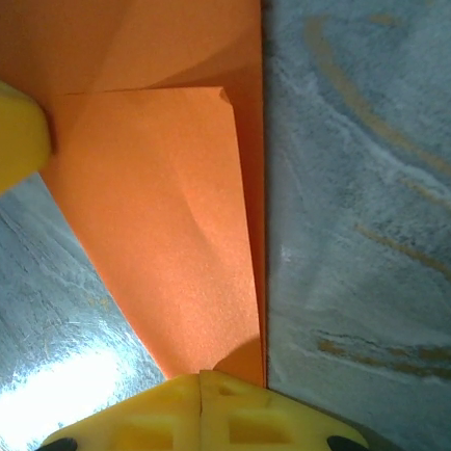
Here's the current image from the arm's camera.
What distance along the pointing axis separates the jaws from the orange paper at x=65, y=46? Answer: approximately 1.2 inches
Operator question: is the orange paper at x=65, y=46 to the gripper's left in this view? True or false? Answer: true
